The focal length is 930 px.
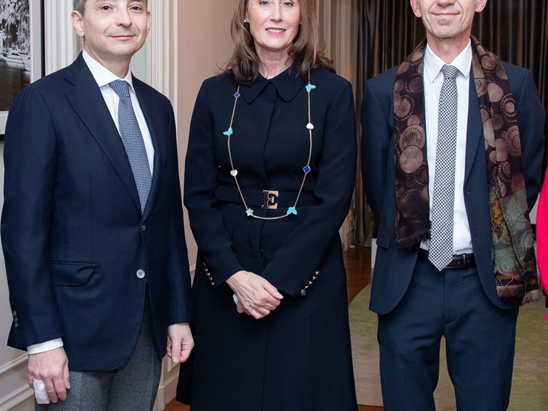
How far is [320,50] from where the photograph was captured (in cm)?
235

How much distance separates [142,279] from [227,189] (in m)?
0.36

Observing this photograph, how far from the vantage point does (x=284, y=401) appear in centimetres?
226

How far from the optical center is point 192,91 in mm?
4537

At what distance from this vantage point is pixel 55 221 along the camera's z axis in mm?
2035

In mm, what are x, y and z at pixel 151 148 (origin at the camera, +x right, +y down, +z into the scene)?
(-285, -132, 2179)

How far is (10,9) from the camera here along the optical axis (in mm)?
2732

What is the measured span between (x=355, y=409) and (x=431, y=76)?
87cm

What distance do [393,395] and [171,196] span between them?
2.50ft

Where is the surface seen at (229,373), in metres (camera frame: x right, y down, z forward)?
(-0.11, 0.42, 2.32)

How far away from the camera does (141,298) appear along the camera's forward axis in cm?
209

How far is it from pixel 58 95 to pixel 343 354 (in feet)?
3.05

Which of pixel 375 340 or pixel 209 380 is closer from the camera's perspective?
pixel 209 380

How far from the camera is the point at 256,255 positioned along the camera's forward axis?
88.9 inches

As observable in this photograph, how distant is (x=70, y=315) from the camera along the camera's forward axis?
2.02m

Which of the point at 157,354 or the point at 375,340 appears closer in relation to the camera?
the point at 157,354

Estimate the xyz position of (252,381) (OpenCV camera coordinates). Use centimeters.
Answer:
(-5, 43, 229)

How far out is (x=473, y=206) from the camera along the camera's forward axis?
2.26 meters

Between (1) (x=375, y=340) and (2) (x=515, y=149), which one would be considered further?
(1) (x=375, y=340)

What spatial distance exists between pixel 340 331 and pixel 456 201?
1.42 feet

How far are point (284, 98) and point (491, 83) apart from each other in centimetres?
51
